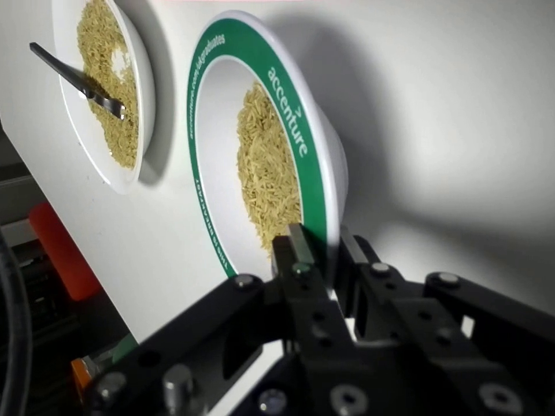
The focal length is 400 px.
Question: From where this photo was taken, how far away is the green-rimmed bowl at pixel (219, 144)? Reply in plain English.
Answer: The green-rimmed bowl at pixel (219, 144) is at a depth of 25.7 cm.

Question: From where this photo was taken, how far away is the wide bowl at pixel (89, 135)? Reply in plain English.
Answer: The wide bowl at pixel (89, 135) is at a depth of 46.4 cm.

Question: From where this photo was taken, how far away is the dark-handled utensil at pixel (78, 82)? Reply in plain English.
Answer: The dark-handled utensil at pixel (78, 82) is at a depth of 42.5 cm.

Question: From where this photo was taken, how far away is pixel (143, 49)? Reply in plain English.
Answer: Pixel (143, 49) is at a depth of 32.7 cm.

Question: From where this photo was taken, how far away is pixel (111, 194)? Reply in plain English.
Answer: Pixel (111, 194) is at a depth of 55.4 cm.

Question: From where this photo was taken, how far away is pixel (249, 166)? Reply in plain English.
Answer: Pixel (249, 166) is at a depth of 25.4 cm.

